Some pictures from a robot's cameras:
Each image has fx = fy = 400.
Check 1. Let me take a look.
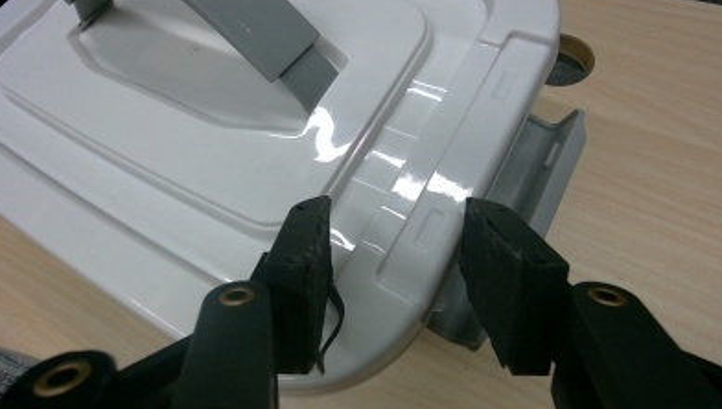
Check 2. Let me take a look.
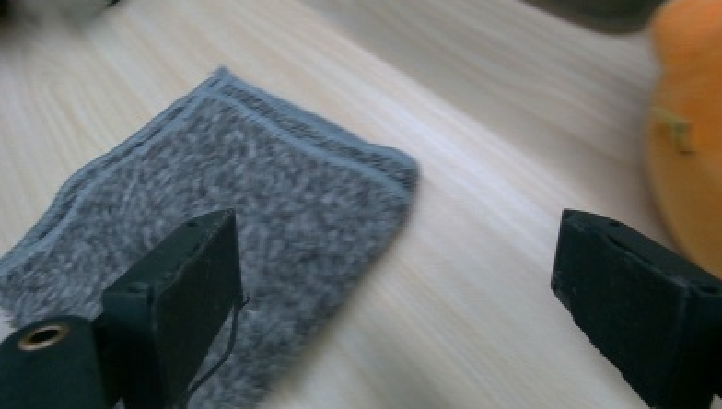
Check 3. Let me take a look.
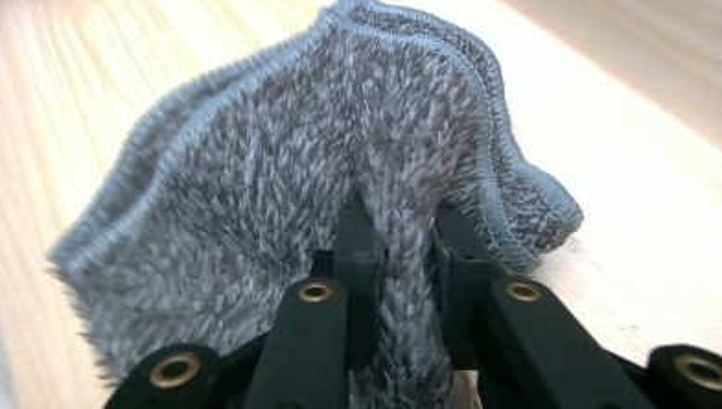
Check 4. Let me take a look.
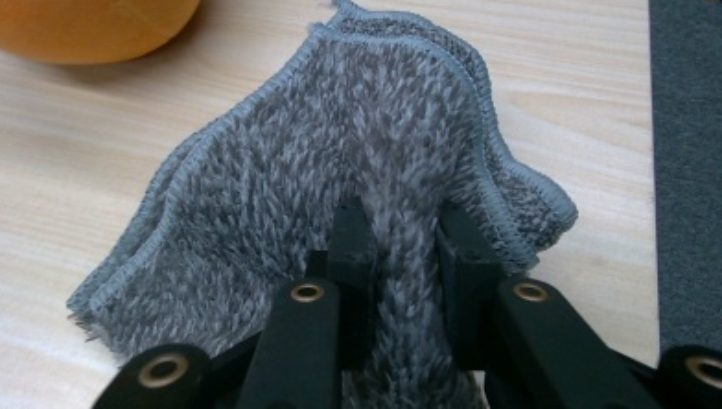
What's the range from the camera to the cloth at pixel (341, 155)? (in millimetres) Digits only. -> 96
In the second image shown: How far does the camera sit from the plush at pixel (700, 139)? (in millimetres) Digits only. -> 124
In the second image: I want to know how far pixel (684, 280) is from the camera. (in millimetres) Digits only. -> 63
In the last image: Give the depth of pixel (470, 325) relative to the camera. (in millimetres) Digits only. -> 75
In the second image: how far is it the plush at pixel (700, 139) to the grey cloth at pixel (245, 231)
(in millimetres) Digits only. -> 162
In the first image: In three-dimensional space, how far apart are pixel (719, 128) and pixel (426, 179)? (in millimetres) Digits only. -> 238
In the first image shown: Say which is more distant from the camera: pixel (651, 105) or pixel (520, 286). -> pixel (651, 105)
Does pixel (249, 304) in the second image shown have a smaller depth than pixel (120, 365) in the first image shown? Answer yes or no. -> yes
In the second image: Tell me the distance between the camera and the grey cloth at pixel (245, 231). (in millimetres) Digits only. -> 165
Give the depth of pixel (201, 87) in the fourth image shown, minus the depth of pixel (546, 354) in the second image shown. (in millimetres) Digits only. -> 33
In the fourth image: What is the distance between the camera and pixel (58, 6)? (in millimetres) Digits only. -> 138
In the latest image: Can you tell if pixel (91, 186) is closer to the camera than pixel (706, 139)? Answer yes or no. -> yes
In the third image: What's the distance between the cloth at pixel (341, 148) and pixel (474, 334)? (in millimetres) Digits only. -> 53
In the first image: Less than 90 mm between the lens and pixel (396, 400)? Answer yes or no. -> no
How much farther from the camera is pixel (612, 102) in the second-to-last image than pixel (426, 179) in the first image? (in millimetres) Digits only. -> 21
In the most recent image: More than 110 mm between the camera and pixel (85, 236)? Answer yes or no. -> yes
